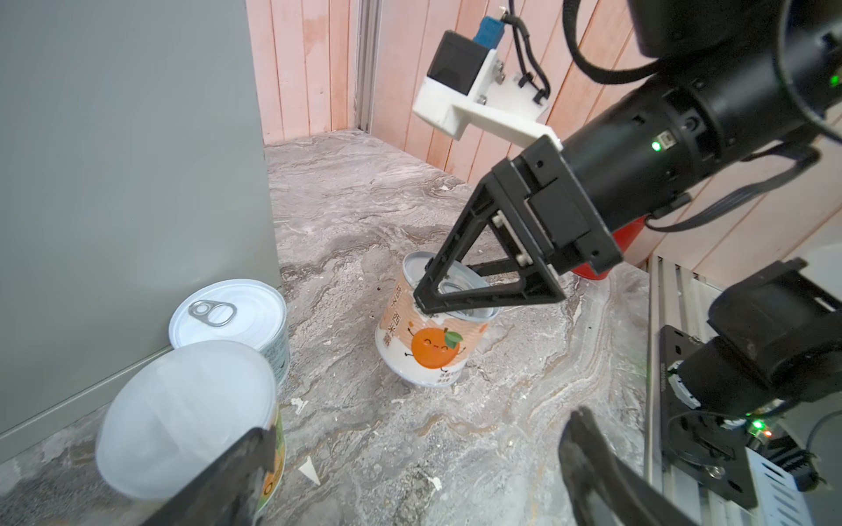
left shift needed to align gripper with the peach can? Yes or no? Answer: No.
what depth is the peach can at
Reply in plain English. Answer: The peach can has a depth from the camera of 19.4 centimetres.
